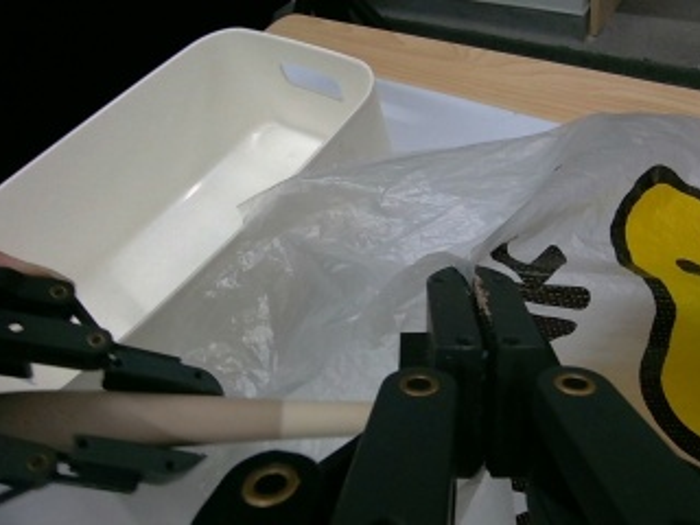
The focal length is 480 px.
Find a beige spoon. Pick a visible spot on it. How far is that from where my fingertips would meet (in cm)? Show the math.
Where the fingertips would meet: at (456, 289), depth ≈ 11.2 cm
Beige spoon: at (162, 421), depth ≈ 16.8 cm
Ahead = object depth − fingertip depth = 16.8 − 11.2 = 5.6 cm
Right of the fingertips ≈ -10.0 cm
Down from the fingertips ≈ 5.0 cm
Straight-line distance = √(ahead² + right² + down²) = √(5.6² + (-10.0)² + 5.0²) = 12.5 cm
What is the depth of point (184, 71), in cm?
38.5
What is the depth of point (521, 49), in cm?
143.5
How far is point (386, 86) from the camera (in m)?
0.450
